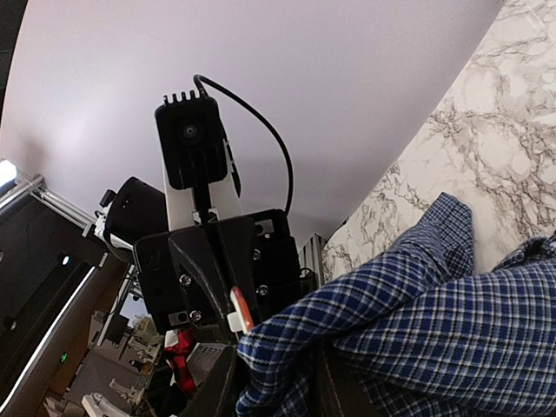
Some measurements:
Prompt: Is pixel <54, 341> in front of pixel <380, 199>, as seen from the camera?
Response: No.

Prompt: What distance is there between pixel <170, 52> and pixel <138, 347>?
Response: About 312.1 cm.

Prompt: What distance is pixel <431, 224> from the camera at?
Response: About 30.3 cm.

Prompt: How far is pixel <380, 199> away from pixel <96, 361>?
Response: About 360.5 cm.

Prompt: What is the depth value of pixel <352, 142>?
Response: About 57.9 cm.

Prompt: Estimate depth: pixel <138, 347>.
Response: About 275.1 cm.

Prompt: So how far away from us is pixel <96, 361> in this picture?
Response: About 272.6 cm.

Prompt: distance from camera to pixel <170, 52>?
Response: About 51.2 cm.

